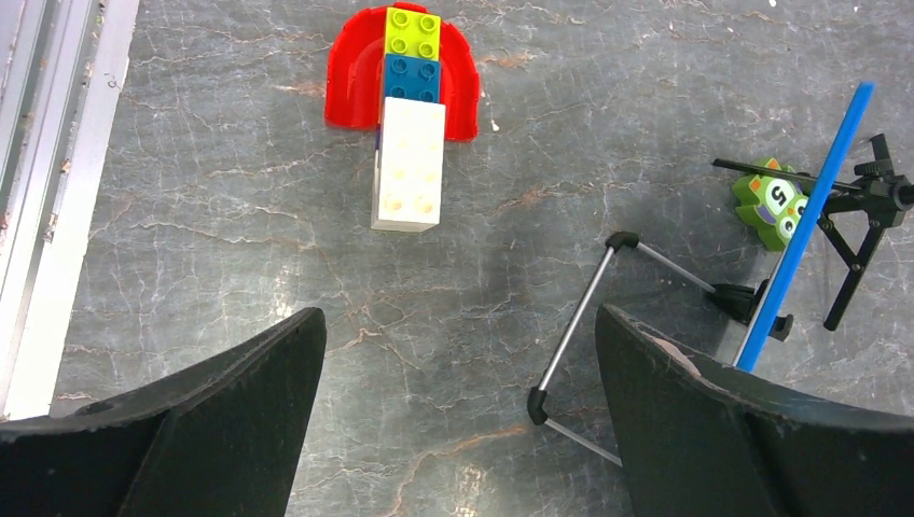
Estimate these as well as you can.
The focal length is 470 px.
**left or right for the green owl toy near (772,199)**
right

